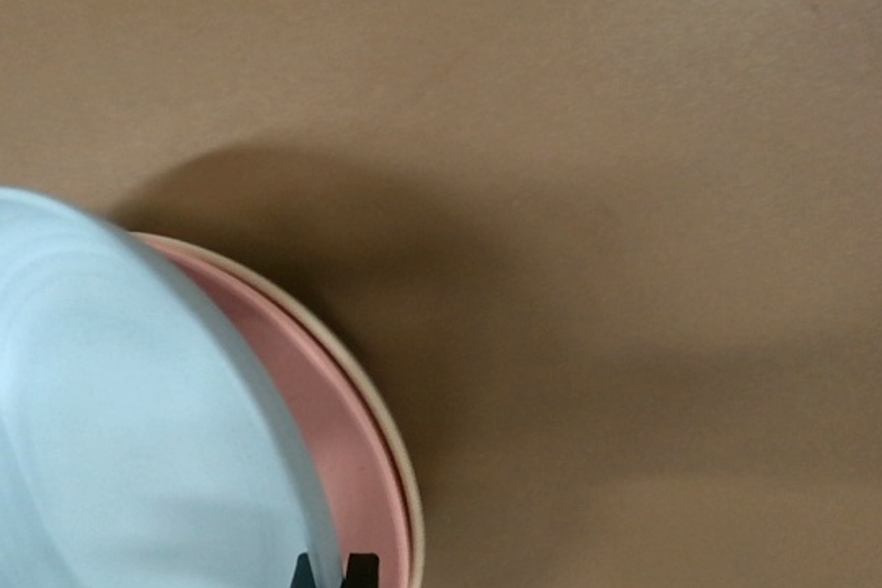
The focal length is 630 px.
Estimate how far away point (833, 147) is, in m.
0.15
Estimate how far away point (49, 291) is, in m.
0.19
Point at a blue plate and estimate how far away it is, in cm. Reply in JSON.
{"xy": [80, 454], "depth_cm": 20.9}
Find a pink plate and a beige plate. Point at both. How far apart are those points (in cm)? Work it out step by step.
Pink plate: pixel (327, 438), depth ≈ 19.6 cm
Beige plate: pixel (402, 472), depth ≈ 19.7 cm
Offset across the image ≈ 2.6 cm
Depth offset = 19.7 − 19.6 = 0.1 cm
Straight-line distance = √(offset across the image² + depth offset²) = √(2.6² + 0.1²) = 2.6 cm
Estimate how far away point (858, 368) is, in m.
0.17
